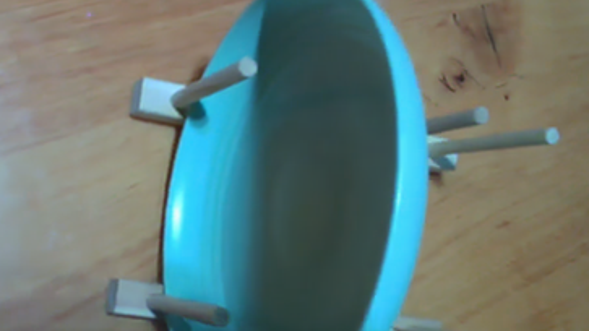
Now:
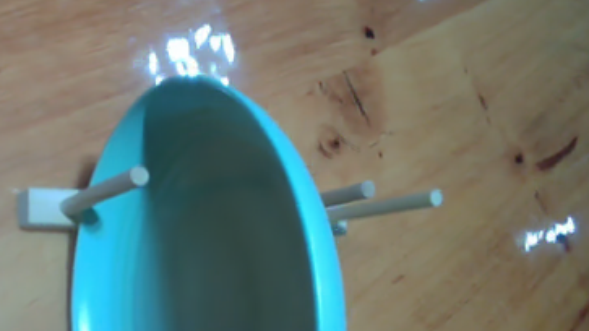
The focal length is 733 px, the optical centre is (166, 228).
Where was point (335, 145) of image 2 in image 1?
[459, 79]
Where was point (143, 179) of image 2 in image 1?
[251, 71]
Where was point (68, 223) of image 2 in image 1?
[176, 116]
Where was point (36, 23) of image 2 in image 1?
out of view
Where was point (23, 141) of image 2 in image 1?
[145, 34]
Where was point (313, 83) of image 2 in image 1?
[447, 14]
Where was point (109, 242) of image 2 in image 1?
[211, 139]
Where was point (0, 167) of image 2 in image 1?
[121, 56]
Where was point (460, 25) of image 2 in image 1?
out of view
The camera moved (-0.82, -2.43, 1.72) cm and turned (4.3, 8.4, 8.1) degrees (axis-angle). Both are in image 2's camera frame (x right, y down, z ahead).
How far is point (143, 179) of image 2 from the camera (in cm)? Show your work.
Same point in image 1: (251, 71)
Lens distortion: small
Corrected for the turn = (251, 71) rotated by (-4.3, -8.4, -8.1) degrees = (124, 126)
Disparity in y = 126 - 179 = -53 px
Pixels from centre = 126 - 228 = -102 px
Depth = (focal length * move down - pixels from centre * move ahead) / disparity = (733 * (-2.43) - (-102) * 1.72) / (-53) = (-1781.19 - (-175.44)) / (-53) = -1605.75 / (-53) = 30.3 cm
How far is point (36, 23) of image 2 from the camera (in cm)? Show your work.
Same point in image 1: out of view, so can't triangulate
Depth ≈ 41.5 cm
